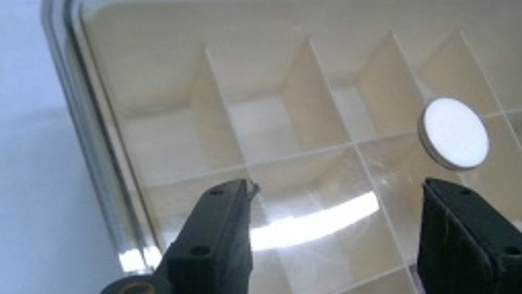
Is the plain white round knob closest to the right or left edge of the photo? Format: JSON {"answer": "right"}
If objects in the photo were listed from top to bottom, which of the lid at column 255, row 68 or the plain white round knob would come earlier? Format: JSON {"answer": "the lid"}
As a shutter curtain closes across the frame starting from the left, which is hidden last, the lid or the plain white round knob? Format: JSON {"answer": "the plain white round knob"}
If a horizontal line swept down the image from its top edge, which would it touch first, the plain white round knob or the lid? Format: JSON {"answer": "the lid"}
